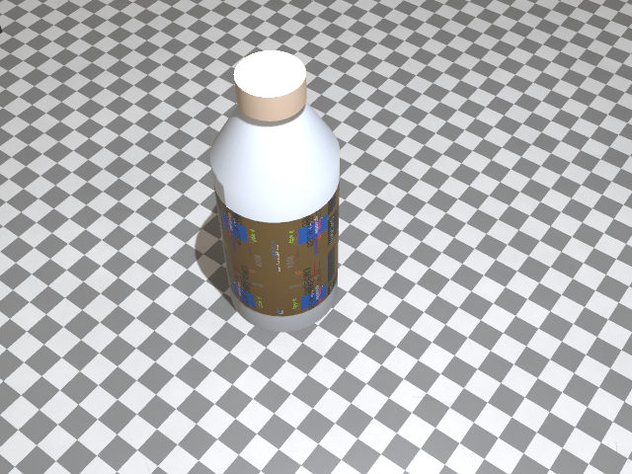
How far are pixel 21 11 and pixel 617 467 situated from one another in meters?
0.512

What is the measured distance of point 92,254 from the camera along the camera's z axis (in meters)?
0.480

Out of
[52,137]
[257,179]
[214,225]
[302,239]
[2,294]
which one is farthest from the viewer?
[52,137]

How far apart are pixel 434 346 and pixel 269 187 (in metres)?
0.137

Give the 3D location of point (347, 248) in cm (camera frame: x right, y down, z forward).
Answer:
(1.8, 0.7, 48.1)

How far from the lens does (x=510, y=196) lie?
1.659 ft

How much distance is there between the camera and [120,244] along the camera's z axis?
0.485 m

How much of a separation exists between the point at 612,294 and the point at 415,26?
25.6cm

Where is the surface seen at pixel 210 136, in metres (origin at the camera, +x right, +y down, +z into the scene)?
(-0.068, -0.064, 0.540)

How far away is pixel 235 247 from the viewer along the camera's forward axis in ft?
1.321

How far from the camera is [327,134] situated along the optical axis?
37.5 cm

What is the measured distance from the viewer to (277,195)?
364 mm

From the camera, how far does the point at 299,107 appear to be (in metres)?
0.351

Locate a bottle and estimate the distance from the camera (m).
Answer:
(277, 197), 0.364 m

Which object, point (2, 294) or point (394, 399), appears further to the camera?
point (2, 294)

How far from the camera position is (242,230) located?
1.270ft

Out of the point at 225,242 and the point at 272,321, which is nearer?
the point at 225,242

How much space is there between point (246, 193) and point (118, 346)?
130mm
